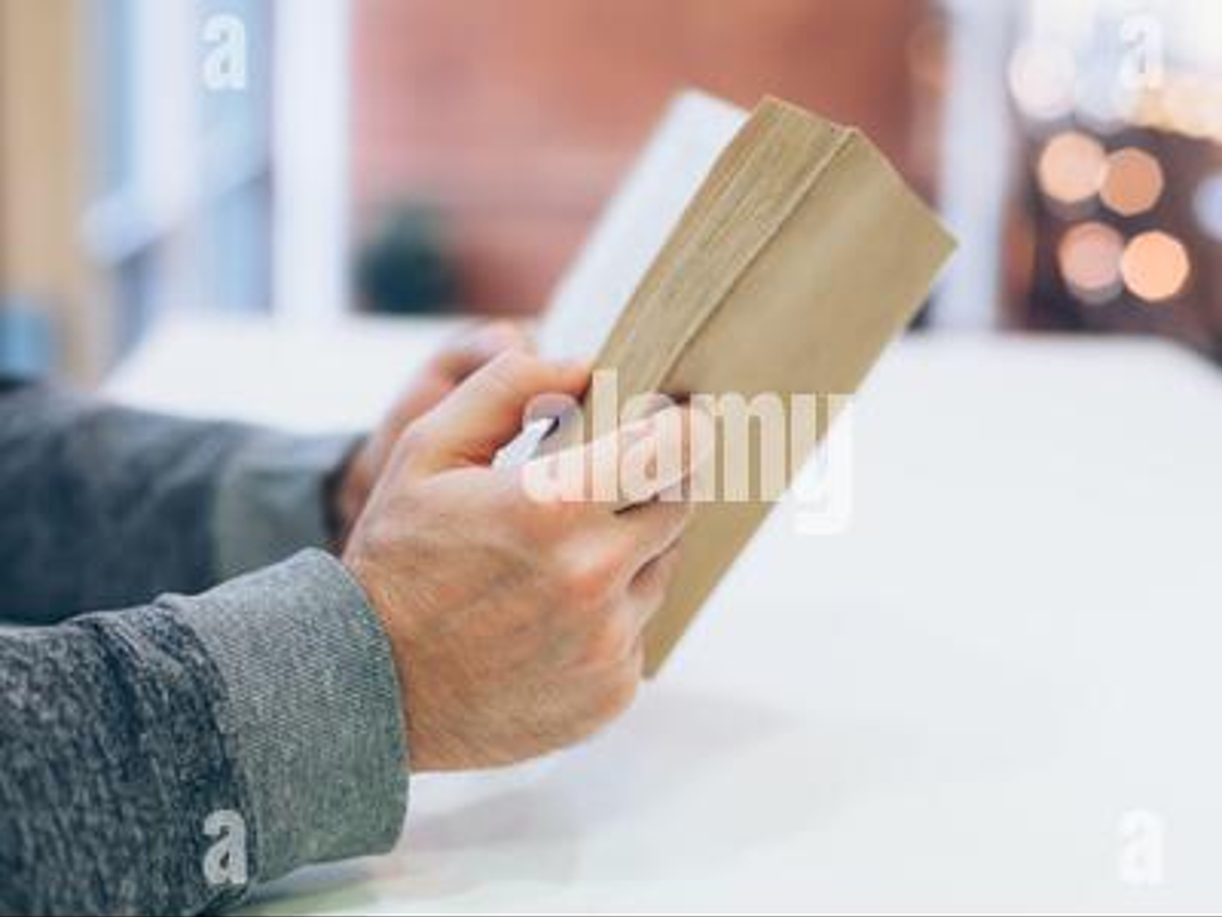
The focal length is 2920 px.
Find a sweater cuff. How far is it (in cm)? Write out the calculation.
Pixel: (307, 710)
Endpoints: (276, 567), (340, 857)
Span in the image = sqrt((340 - 276)^2 + (857 - 567)^2) = 297 px
Physical span: about 9.2 cm
Depth = focal length * physical span / span in the image = 2920 * 9.2 / 297 = 90.5 cm
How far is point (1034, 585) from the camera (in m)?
1.233
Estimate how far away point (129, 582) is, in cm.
120.6
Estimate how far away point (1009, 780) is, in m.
1.005
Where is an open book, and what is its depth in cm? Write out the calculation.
Pixel: (743, 288)
Endpoints: (652, 667), (817, 117)
Span in the image = sqrt((817 - 652)^2 + (667 - 117)^2) = 574 px
Physical span: about 18.6 cm
Depth = focal length * physical span / span in the image = 2920 * 18.6 / 574 = 94.6 cm
